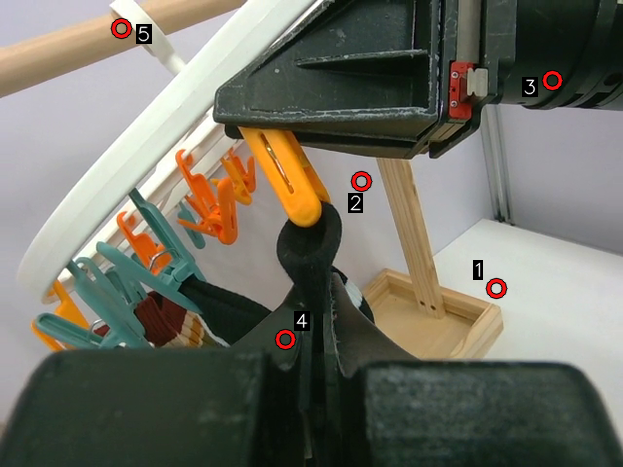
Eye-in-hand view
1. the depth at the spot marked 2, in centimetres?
68 cm
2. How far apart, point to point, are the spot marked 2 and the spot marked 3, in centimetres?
53 cm
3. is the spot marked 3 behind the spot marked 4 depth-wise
Yes
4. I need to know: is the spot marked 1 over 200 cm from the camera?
No
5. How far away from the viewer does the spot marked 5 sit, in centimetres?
30 cm
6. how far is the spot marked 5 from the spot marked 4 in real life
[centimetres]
33 cm
